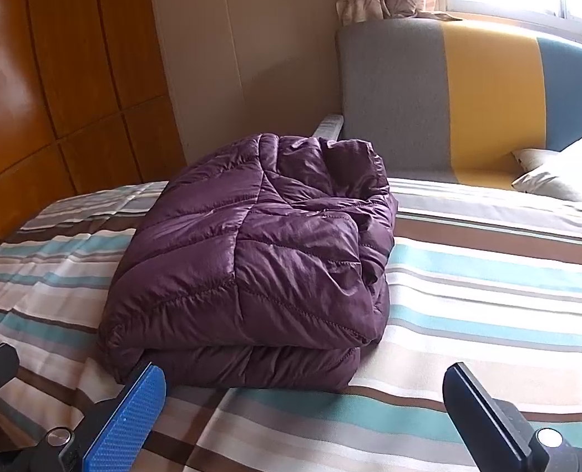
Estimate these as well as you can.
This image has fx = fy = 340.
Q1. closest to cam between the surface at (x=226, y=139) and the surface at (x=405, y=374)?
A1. The surface at (x=405, y=374).

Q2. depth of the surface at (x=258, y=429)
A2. 0.22 metres.

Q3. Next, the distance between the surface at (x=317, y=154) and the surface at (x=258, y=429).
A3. 0.27 metres.

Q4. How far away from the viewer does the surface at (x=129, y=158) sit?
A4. 1.40 metres.

